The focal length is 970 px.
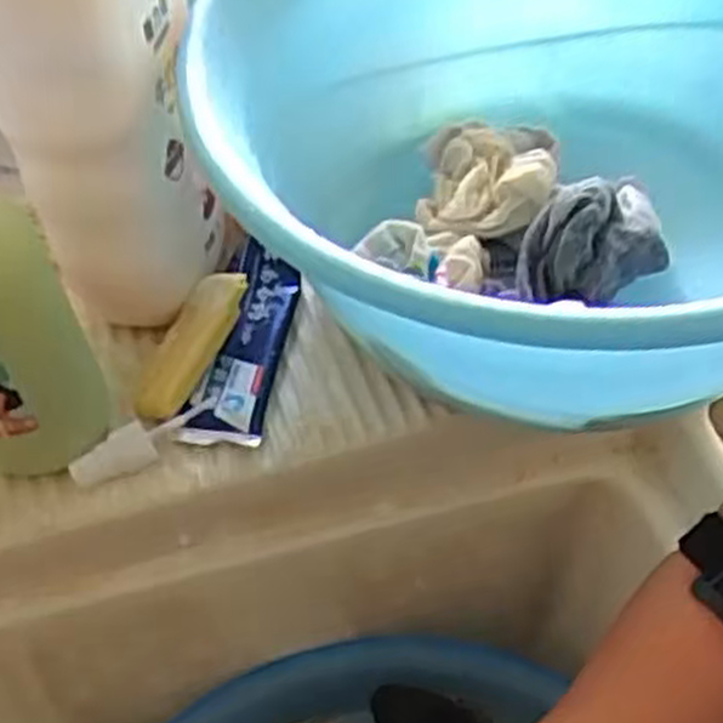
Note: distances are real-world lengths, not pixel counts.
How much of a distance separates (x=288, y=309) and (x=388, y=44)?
0.560ft

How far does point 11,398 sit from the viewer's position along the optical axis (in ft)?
1.388

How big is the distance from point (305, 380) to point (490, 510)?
4.83 inches

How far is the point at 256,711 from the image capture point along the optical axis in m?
0.536

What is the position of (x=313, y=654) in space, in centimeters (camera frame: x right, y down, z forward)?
(-2.8, 17.2, 54.6)

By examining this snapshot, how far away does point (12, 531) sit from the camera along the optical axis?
1.486 feet

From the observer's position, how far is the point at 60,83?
0.424 m

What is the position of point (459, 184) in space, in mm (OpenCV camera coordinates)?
(52, -88, 533)

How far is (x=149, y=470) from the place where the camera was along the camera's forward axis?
46.7 cm

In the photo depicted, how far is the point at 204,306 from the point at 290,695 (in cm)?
22.3

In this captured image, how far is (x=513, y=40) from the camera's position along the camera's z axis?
24.26 inches

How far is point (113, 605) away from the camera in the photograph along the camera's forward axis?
0.478 metres

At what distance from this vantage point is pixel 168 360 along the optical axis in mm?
500

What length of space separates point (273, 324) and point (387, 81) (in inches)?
6.63

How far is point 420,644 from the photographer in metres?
0.547

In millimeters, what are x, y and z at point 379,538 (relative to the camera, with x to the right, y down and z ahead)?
(10, 96, 510)

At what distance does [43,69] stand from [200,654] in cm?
29.1
